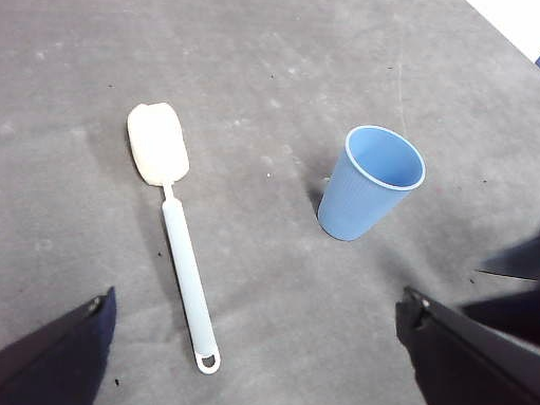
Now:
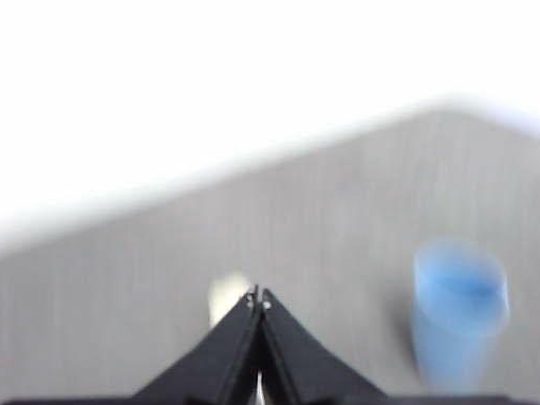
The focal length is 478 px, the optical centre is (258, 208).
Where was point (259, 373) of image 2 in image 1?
on the gripper
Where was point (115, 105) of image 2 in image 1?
out of view
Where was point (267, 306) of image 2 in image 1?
on the gripper
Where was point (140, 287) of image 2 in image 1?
[63, 78]
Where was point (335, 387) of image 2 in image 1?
on the gripper
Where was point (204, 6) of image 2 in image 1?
out of view
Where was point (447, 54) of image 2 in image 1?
out of view
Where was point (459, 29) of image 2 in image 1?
out of view
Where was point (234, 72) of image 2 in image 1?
out of view
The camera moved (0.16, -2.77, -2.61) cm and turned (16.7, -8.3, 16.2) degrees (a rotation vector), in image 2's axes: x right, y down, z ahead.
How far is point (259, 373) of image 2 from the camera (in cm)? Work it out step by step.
Match in image 1: it moves with the camera, so can't triangulate
Estimated depth ≈ 12.1 cm
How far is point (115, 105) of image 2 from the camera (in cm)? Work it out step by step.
Match in image 1: out of view, so can't triangulate
Estimated depth ≈ 75.7 cm
